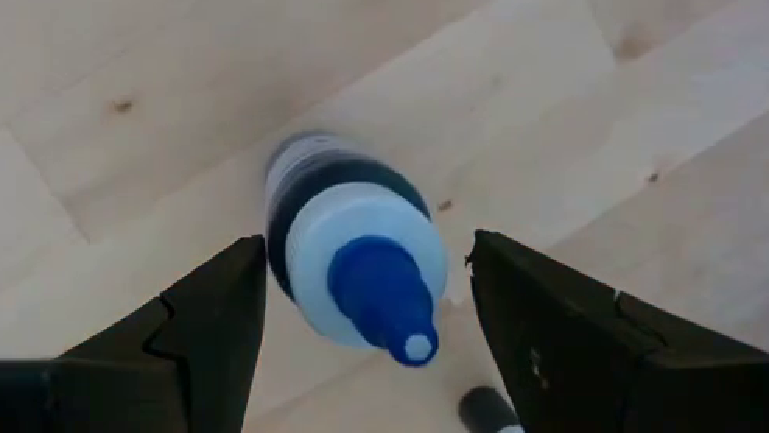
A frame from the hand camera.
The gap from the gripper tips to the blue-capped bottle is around 25 millimeters.
